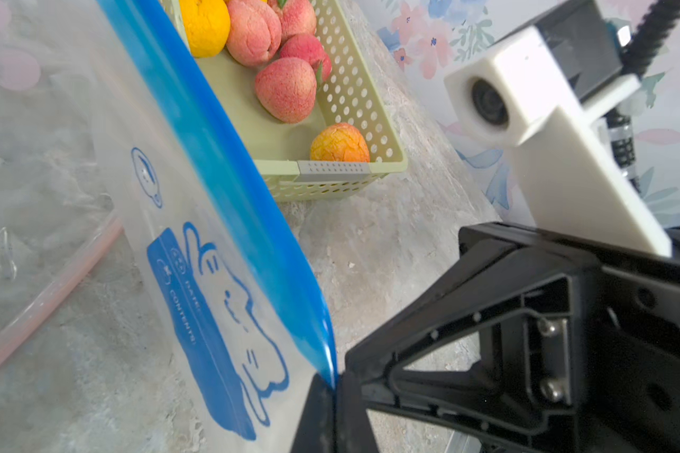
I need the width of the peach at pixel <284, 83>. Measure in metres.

0.060 metres

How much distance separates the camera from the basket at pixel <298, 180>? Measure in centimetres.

27.8 centimetres

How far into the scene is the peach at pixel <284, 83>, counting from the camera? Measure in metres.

0.354 metres

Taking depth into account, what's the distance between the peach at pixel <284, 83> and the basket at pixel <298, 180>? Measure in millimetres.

120 millimetres

